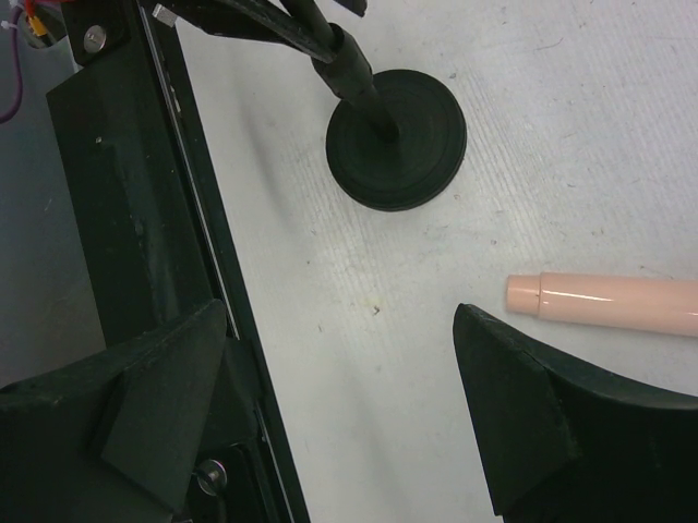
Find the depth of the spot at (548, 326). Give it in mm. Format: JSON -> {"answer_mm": 296}
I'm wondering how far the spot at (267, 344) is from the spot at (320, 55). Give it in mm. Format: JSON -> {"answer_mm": 245}
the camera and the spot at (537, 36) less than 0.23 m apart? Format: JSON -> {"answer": false}
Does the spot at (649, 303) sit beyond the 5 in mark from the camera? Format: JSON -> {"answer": true}
